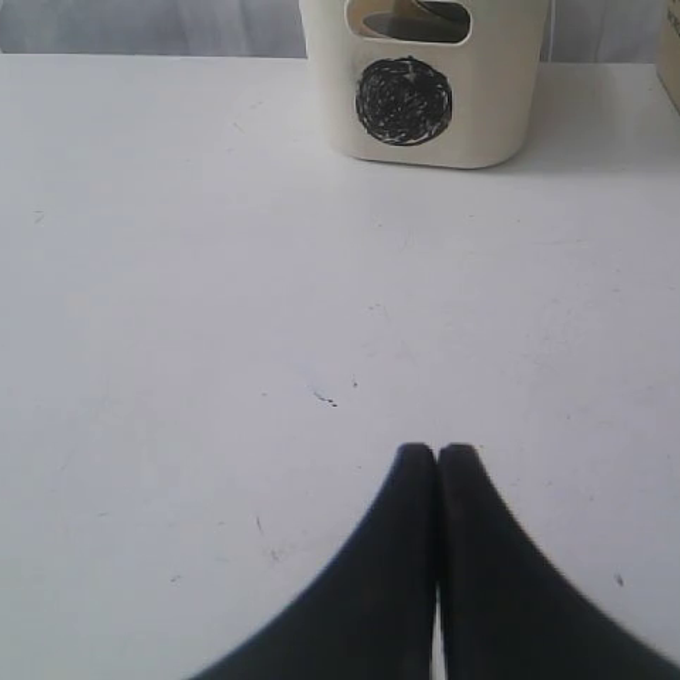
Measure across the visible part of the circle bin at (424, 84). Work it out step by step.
True size ≈ 14.8 cm
Opposite edges: (318, 84), (534, 84)
Apparent size = 534 - 318 = 216 px
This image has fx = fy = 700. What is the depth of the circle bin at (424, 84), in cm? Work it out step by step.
Depth = focal length * true size / apparent size = 700 * 14.8 / 216 = 48.0 cm
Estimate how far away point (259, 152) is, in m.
0.526
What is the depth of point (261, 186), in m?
0.487
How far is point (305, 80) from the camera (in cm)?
63.5
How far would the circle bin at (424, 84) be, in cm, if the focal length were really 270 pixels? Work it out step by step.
Depth = focal length * true size / apparent size = 270 * 14.8 / 216 = 18.5 cm
